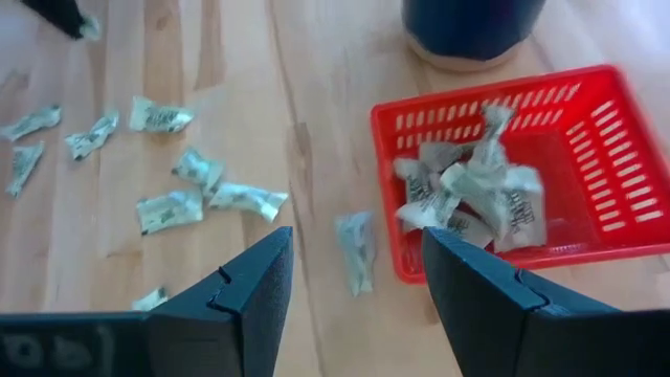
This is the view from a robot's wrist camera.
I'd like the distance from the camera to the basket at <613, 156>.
It's about 20.8 cm away.
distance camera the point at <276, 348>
I'd say 8.7 cm.
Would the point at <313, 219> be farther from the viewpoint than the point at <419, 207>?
Yep.
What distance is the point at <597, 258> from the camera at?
Estimated at 17.2 cm.
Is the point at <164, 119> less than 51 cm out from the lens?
Yep.
